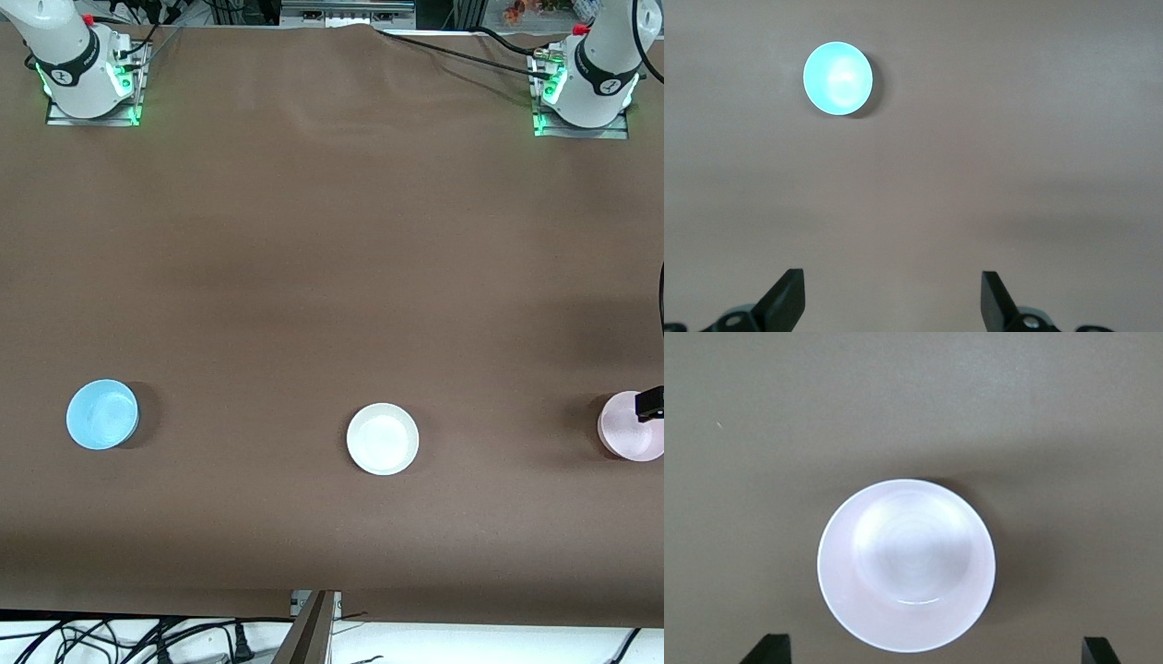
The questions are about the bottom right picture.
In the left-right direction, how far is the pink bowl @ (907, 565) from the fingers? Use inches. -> left by 1.4 in
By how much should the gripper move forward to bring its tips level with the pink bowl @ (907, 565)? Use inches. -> around 8.1 in
